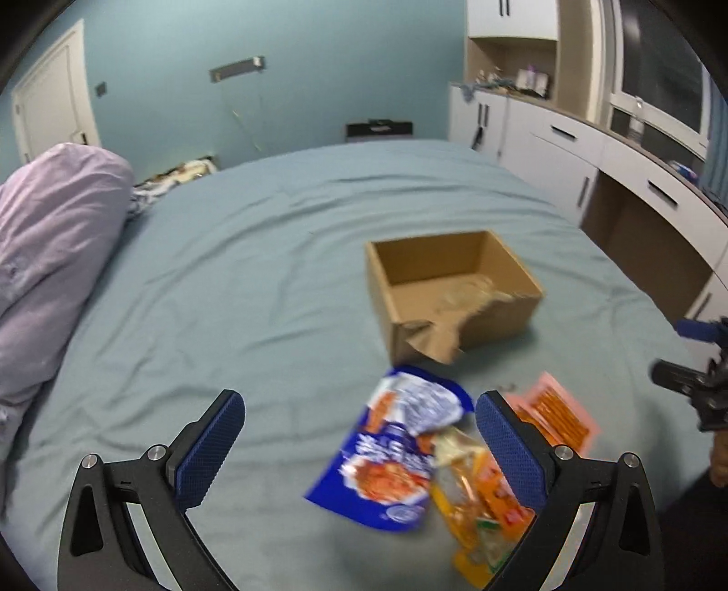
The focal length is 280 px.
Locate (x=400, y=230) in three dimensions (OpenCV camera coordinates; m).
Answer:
(0.067, -0.139, 0.469)

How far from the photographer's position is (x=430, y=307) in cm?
34.9

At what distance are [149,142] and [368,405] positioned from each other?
2007mm

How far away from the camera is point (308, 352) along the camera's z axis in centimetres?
31.4

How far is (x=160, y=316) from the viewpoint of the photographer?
1.169 ft

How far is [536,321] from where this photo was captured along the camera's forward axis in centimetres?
32.8

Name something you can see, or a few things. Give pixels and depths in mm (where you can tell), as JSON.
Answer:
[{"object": "glossy blue crinkled snack bag", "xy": [396, 450], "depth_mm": 218}, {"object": "clear yellow-orange packet", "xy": [473, 496]}]

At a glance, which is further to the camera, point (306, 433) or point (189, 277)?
point (189, 277)

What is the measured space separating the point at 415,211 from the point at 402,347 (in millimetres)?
335

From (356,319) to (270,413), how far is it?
150 millimetres

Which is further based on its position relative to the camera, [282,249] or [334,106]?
[334,106]

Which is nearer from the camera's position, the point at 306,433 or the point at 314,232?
the point at 306,433

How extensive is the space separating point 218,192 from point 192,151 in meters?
1.17

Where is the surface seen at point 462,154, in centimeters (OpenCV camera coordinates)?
(33.6, -51.9, 78.9)

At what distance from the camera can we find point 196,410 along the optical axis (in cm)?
26.2

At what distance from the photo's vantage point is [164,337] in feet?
1.08

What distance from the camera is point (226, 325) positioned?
34.1 cm

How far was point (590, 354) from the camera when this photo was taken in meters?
0.28
